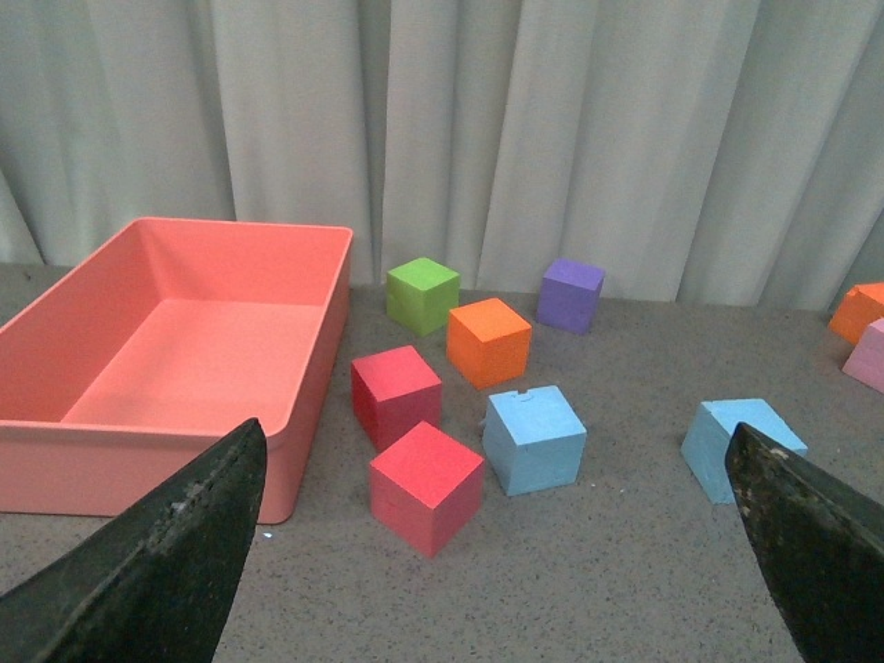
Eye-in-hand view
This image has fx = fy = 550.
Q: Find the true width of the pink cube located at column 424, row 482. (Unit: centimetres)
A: 8.3 cm
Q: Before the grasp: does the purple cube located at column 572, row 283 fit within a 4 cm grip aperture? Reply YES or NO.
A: NO
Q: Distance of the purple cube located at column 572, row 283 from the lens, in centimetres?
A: 62.5 cm
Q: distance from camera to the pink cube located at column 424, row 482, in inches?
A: 14.8 in
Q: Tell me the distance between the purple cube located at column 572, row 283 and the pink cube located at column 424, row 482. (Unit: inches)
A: 13.2 in
